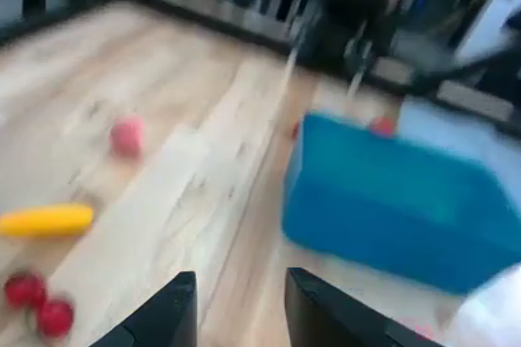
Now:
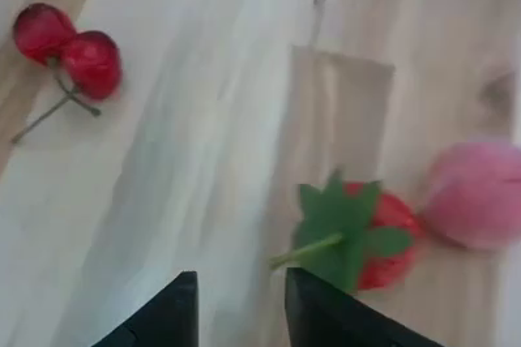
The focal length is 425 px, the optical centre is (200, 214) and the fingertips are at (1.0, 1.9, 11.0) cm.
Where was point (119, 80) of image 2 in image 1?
[71, 329]
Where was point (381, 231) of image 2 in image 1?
out of view
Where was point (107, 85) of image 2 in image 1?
[63, 329]
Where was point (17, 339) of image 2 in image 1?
out of view
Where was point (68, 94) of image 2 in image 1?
[31, 332]
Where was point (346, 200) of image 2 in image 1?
out of view
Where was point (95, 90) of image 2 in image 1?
[53, 331]
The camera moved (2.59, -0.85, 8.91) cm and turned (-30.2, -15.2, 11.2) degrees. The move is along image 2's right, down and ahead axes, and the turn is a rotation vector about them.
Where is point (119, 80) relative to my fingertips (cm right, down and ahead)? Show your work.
Match in image 1: (71, 329)
Lens distortion: small
With the camera's turn undone = (71, 329) rotated by (30.2, 15.2, -11.2) degrees = (191, 111)
Parallax in x = 191 - 119 = 72 px
Pixels from centre = 191 - 200 = -9 px
Depth = (focal length * move right - pixels from centre * move ahead) / parallax = (425 * 2.59 - (-9) * 8.91) / 72 = (1100.75 - (-80.19)) / 72 = 1180.94 / 72 = 16.4 cm
Right of the camera = (x - centre x) * depth / focal length = (119 - 200) * 16.4 / 425 = -3.1 cm
Down from the camera = (y - centre y) * depth / focal length = (80 - 214) * 16.4 / 425 = -5.2 cm
From the fingertips = (right, down, depth) - fingertips = (-3.1, -5.2, 16.4) - (1.0, 1.9, 11.0) = (-4.1, -7.1, 5.4) cm
Is that point where the fingertips would close? no
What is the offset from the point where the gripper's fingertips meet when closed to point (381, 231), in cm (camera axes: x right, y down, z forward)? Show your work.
Match in image 1: out of view, so can't triangulate
Depth by eye: about 11.9 cm
Right of the camera = (x - centre x) * depth / focal length = (381 - 200) * 11.9 / 425 = 5.1 cm
Down from the camera = (y - centre y) * depth / focal length = (231 - 214) * 11.9 / 425 = 0.5 cm
From the fingertips = (right, down, depth) - fingertips = (5.1, 0.5, 11.9) - (1.0, 1.9, 11.0) = (4.1, -1.4, 0.9) cm
Is that point where the fingertips would close? maybe
